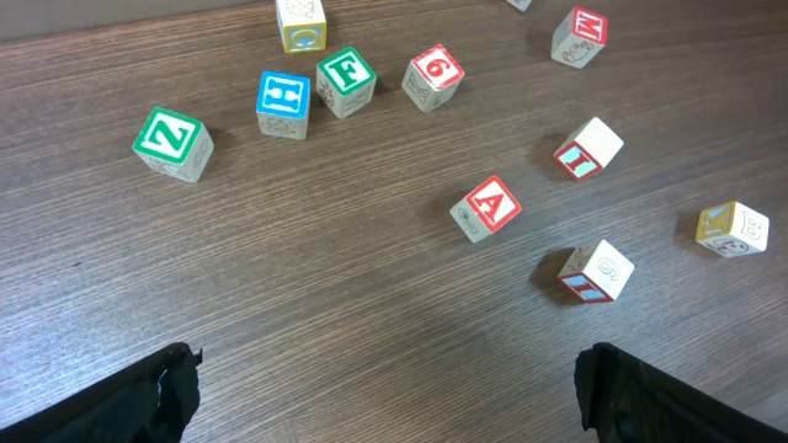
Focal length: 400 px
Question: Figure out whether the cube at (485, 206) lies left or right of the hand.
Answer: Right.

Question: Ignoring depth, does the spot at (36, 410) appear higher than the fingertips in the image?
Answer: No.

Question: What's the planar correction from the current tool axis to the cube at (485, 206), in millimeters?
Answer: 58 mm to the right / 31 mm down.

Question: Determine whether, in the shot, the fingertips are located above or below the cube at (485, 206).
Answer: Below.

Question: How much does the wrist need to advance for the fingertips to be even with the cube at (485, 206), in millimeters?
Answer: ~163 mm.

